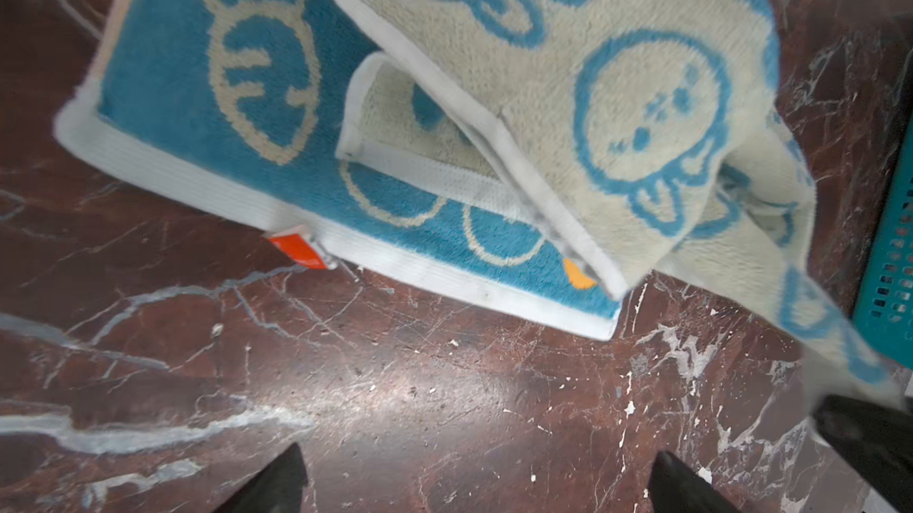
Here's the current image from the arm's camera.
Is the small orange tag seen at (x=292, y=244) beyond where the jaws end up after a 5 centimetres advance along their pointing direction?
yes
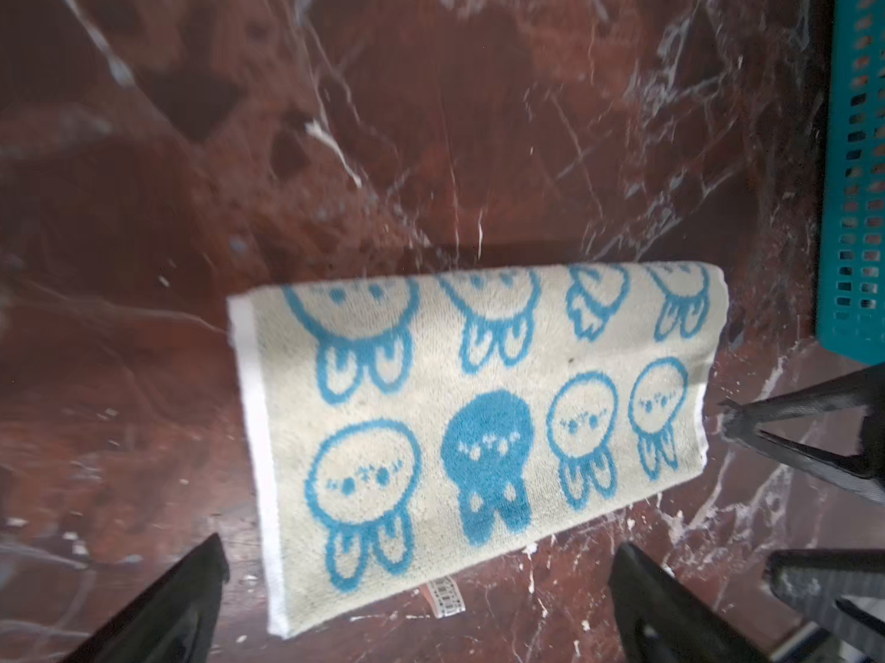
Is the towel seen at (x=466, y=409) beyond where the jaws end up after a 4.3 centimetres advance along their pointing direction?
yes
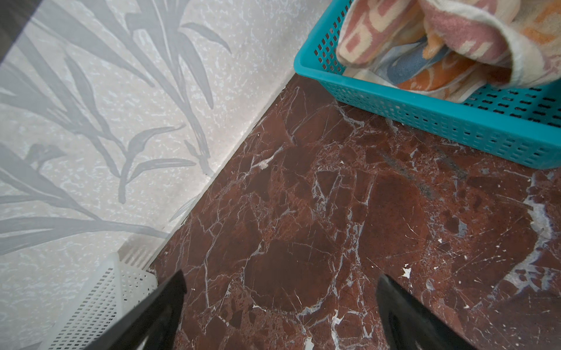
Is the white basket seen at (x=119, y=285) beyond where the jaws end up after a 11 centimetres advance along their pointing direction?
yes
